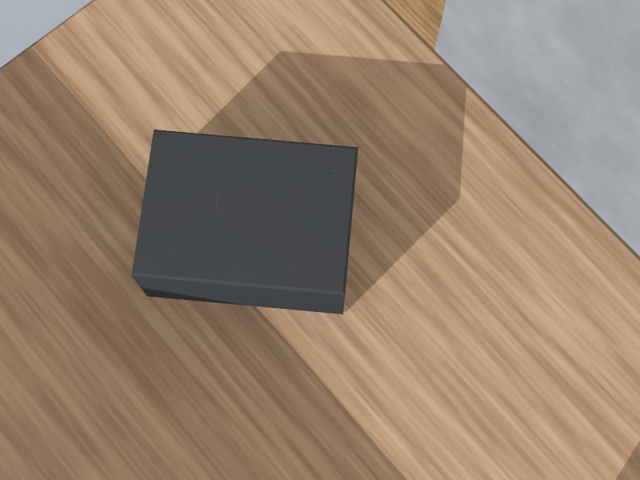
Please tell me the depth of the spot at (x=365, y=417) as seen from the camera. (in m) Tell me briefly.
Estimated at 0.306 m.
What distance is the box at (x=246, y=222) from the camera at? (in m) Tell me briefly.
Somewhere near 0.293 m.
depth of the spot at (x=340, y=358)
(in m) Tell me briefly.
The camera is 0.311 m from the spot at (x=340, y=358).
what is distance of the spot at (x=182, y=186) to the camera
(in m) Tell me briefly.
I'd estimate 0.297 m.
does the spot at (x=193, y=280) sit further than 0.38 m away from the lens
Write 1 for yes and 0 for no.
0
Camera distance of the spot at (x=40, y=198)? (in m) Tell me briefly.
It's about 0.327 m away.
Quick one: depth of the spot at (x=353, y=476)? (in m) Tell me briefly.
Depth: 0.301 m.
